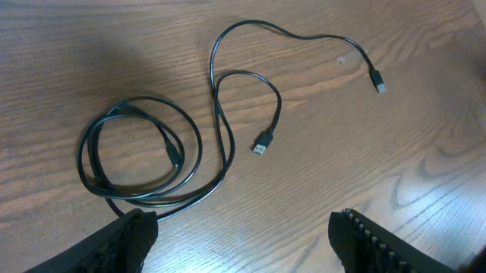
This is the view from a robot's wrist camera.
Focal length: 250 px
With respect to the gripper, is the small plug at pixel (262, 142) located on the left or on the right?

right

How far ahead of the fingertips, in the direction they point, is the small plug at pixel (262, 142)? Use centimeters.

approximately 21.8 centimetres

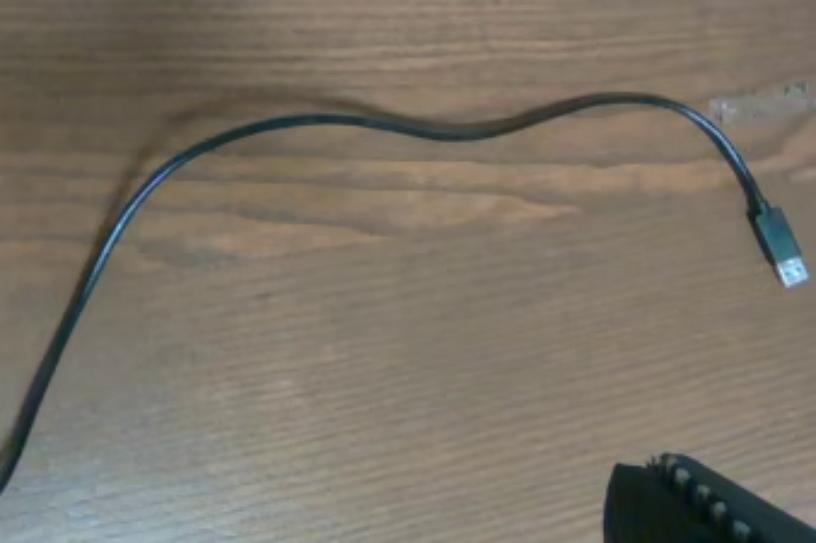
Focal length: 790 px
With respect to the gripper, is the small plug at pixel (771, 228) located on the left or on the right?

right

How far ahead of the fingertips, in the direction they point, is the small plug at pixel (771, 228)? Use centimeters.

approximately 29.4 centimetres

